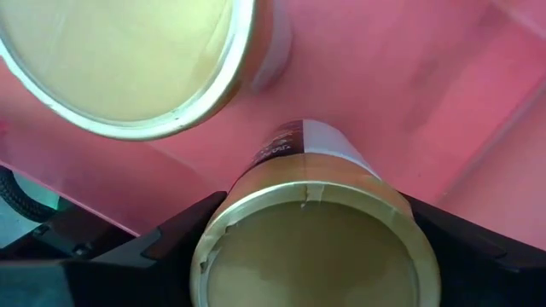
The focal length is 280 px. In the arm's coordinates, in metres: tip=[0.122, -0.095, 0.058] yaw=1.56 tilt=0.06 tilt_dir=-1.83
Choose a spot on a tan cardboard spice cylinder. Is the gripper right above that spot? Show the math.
Tan cardboard spice cylinder: pixel (311, 239)
Spot straight below the gripper: (300, 204)
Offset right in the picture ≈ 0.002 m
Offset up in the picture ≈ 0.016 m, after correcting for the viewing angle (in raw pixels, the point is below the landing spot)
Picture right, in the arm's axes = (cos(yaw), sin(yaw)) = (cos(1.56), sin(1.56)) = (0.011, 1.000)
Picture up, in the arm's axes = (-sin(yaw), cos(yaw)) = (-1.000, 0.011)
Move = offset right * picture right + offset up * picture up = 0.002 * (0.011, 1.000) + 0.016 * (-1.000, 0.011) = (-0.016, 0.002) m
Goal = tip + move = (0.122, -0.095) + (-0.016, 0.002) = (0.106, -0.093) m
Length of the move = sqrt((-0.016)^2 + 0.002^2) = 0.016 m
Lined up (within 0.02 m)? 0.016 < 0.02, so yes
